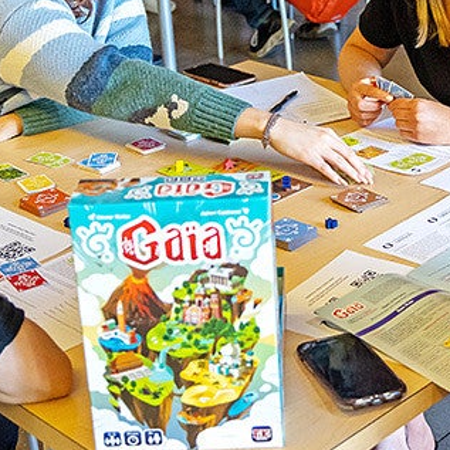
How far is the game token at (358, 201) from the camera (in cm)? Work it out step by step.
Opposite edges: (330, 199), (387, 199)
Real span across the line of sight: about 8.9 cm
Span in the image = 387 - 330 = 57 px
Focal length: about 1130 px
Depth = focal length * real span / span in the image = 1130 * 8.9 / 57 = 176.4 cm
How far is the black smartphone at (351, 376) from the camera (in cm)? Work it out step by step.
Opposite edges: (297, 347), (406, 391)
Real span across the line of sight: about 13.2 cm
Span in the image = sqrt((406 - 297)^2 + (391 - 347)^2) = 118 px
Depth = focal length * real span / span in the image = 1130 * 13.2 / 118 = 126.4 cm
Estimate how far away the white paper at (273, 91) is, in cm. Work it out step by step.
Opposite edges: (233, 87), (347, 119)
Real span across the line of sight: about 23.2 cm
Span in the image = sqrt((347 - 233)^2 + (119 - 87)^2) = 118 px
Depth = focal length * real span / span in the image = 1130 * 23.2 / 118 = 222.2 cm
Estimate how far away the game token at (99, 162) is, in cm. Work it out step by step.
Opposite edges: (78, 163), (120, 163)
Real span across the line of sight: about 7.2 cm
Span in the image = 120 - 78 = 42 px
Depth = focal length * real span / span in the image = 1130 * 7.2 / 42 = 193.7 cm
